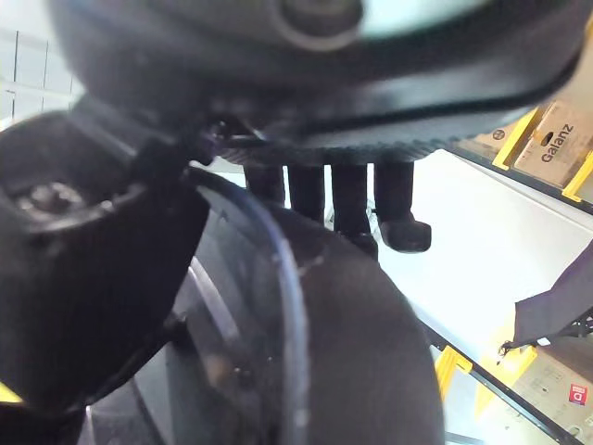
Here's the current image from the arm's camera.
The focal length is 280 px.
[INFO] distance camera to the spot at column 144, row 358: 0.07m
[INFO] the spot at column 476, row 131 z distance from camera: 0.06m
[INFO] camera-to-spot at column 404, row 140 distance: 0.06m
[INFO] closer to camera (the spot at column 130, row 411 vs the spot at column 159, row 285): the spot at column 159, row 285
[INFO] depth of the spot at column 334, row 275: 0.06m
